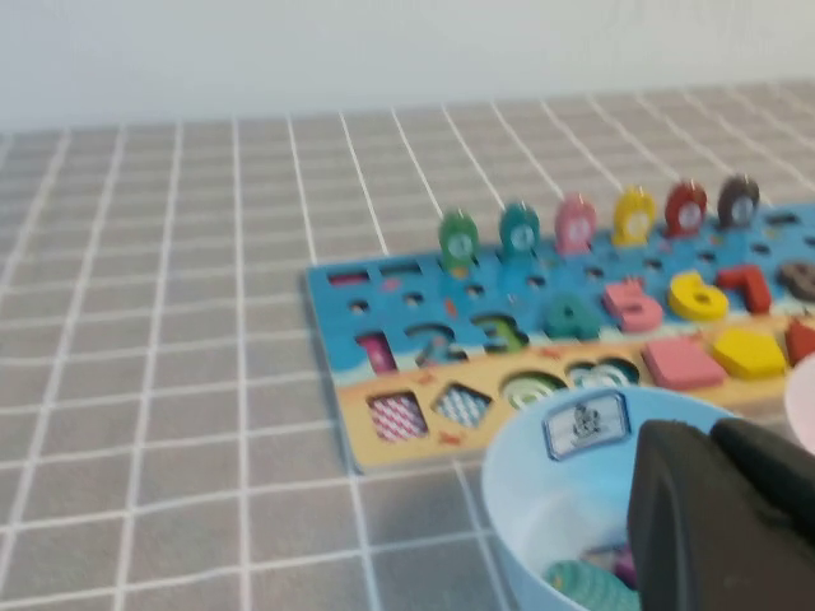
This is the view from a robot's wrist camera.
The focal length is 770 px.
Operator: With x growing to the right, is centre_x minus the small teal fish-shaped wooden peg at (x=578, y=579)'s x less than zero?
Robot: Yes.
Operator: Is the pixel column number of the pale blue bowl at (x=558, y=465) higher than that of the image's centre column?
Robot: Yes.
